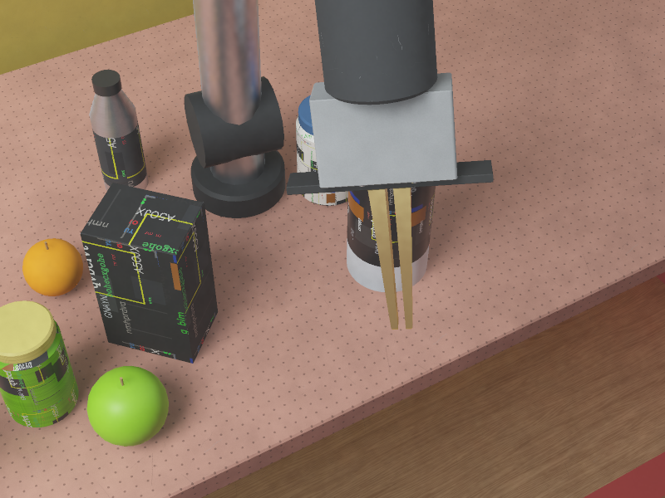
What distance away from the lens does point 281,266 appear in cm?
111.9

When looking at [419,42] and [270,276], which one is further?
[270,276]

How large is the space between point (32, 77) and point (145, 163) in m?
0.26

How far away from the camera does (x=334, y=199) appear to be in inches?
45.98

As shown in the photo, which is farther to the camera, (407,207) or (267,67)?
(267,67)

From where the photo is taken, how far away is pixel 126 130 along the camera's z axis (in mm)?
1122

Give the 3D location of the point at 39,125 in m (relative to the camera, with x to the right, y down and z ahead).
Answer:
(-0.363, -0.153, 1.275)

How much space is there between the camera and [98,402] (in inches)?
36.52

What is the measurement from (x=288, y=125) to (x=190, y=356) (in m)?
0.37

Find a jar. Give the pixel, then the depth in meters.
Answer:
[34, 366], 0.909 meters

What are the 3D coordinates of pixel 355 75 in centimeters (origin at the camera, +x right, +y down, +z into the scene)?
(1.4, -10.3, 61.0)

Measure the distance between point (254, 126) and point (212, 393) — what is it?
0.29 metres

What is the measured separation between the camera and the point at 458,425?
2047 millimetres

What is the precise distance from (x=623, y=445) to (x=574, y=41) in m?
0.94

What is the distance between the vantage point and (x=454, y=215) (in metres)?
1.17

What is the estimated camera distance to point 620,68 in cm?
135.7

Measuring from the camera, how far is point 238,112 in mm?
1076

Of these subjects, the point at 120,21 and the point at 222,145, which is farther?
the point at 120,21
